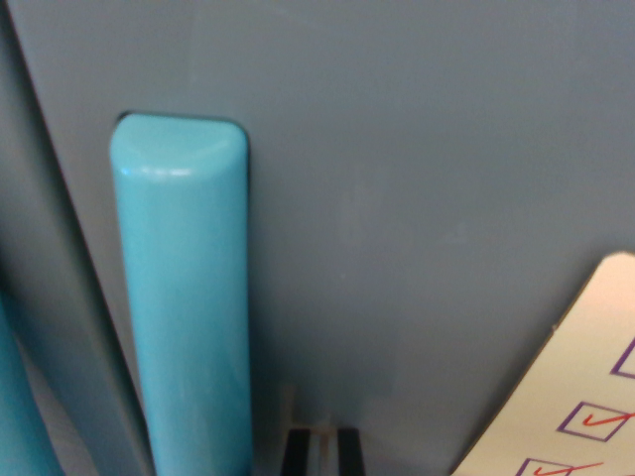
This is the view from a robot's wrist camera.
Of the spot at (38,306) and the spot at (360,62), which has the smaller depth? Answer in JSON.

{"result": "spot at (360,62)"}

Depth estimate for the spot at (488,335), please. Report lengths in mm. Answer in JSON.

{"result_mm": 121}

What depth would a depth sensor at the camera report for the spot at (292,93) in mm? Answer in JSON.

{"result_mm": 92}

